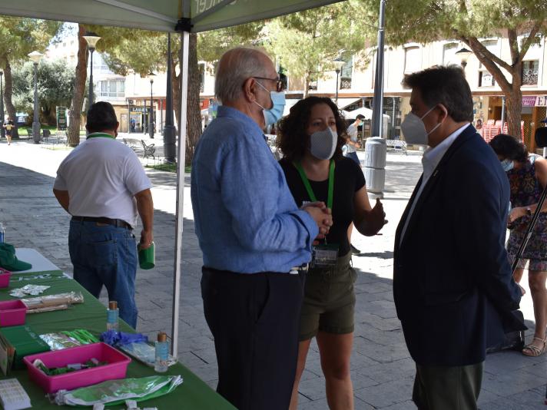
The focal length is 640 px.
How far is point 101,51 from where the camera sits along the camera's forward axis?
27.6 m

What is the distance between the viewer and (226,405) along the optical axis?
1.98m

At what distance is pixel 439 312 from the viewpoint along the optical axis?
96.9 inches

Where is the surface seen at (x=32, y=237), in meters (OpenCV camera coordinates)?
(-3.49, 0.47, 9.23)

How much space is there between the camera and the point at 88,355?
2216 mm

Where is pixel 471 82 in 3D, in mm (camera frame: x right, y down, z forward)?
(11482, -7114, 37326)

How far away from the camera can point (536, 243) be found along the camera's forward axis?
4.82 metres

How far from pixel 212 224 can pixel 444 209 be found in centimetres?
87

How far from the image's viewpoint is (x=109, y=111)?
4149mm

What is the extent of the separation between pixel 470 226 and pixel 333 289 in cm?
86

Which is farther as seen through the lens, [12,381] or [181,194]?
[181,194]

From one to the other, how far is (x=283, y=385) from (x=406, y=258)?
69 cm

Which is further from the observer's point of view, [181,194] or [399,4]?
[399,4]

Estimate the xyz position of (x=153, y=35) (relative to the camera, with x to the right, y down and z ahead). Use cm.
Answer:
(-537, -756, 2849)

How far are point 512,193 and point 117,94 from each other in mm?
74277

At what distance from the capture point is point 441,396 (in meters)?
2.53

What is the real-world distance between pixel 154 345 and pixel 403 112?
39.5 m

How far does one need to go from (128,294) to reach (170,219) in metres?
7.34

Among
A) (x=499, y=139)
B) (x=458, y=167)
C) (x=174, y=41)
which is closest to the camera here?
(x=458, y=167)

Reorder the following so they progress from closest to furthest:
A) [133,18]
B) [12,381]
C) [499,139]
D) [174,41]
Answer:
[12,381]
[133,18]
[499,139]
[174,41]

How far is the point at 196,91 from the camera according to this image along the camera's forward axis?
19343 millimetres

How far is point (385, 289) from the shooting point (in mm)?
6928

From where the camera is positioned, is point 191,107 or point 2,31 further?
point 2,31
